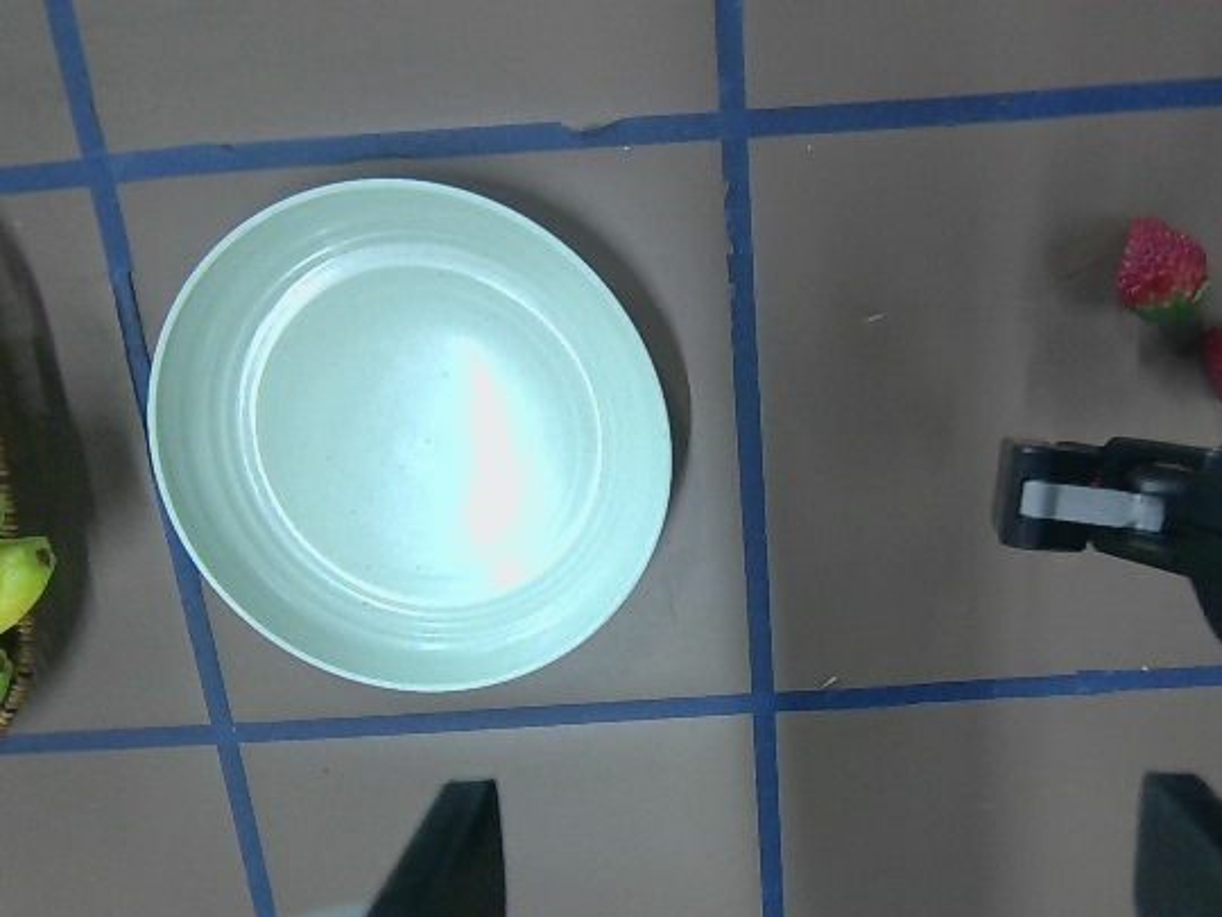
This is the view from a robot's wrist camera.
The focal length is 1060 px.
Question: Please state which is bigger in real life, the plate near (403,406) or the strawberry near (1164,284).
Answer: The plate

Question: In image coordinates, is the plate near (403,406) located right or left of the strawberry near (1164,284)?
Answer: Left

